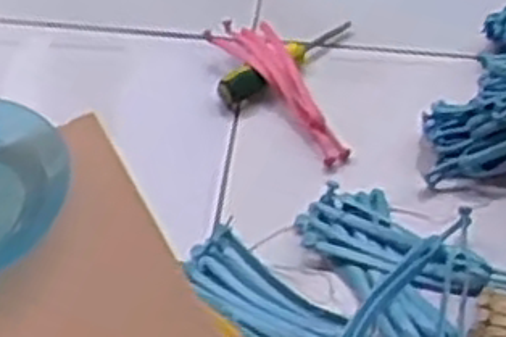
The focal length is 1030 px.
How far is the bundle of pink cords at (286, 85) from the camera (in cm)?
101.2
